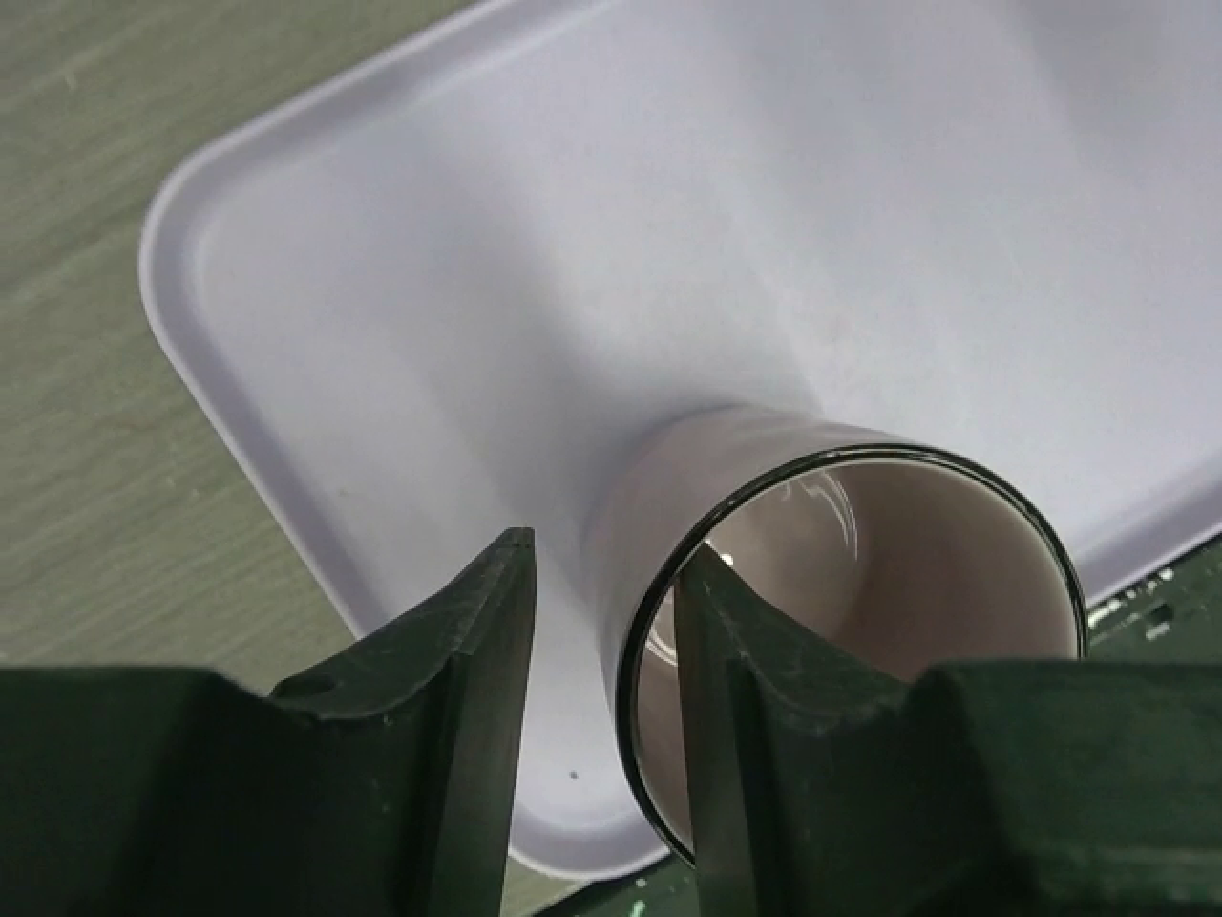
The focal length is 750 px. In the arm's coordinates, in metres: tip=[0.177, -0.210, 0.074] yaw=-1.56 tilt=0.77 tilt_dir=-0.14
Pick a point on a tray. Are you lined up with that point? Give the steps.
Tray: at (562, 228)
Going straight down, the gripper lands at: (571, 496)
Offset right in the image ≈ -0.003 m
Offset up in the image ≈ 0.071 m
Image right, in the arm's axes = (cos(yaw), sin(yaw)) = (cos(-1.56), sin(-1.56)) = (0.011, -1.000)
Image up, in the arm's axes = (-sin(yaw), cos(yaw)) = (1.000, 0.011)
Move = offset right × image right + offset up × image up = -0.003 × (0.011, -1.000) + 0.071 × (1.000, 0.011) = (0.071, 0.004) m
Target = tip + move = (0.177, -0.210) + (0.071, 0.004) = (0.248, -0.206) m
Distance to move = √(0.071² + 0.004²) = 0.071 m
Lined up (within 0.02 m)? 0.071 ≥ 0.02, so no
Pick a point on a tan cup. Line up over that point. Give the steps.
Tan cup: at (892, 545)
Going straight down, the gripper lands at: (571, 496)
Offset right in the image ≈ 0.082 m
Offset up in the image ≈ -0.010 m
Image right, in the arm's axes = (cos(yaw), sin(yaw)) = (cos(-1.56), sin(-1.56)) = (0.011, -1.000)
Image up, in the arm's axes = (-sin(yaw), cos(yaw)) = (1.000, 0.011)
Move = offset right × image right + offset up × image up = 0.082 × (0.011, -1.000) + (-0.010) × (1.000, 0.011) = (-0.009, -0.082) m
Target = tip + move = (0.177, -0.210) + (-0.009, -0.082) = (0.168, -0.292) m
Distance to move = √((-0.009)² + (-0.082)²) = 0.082 m
Lined up before moving (within 0.02 m)? 0.082 ≥ 0.02, so no
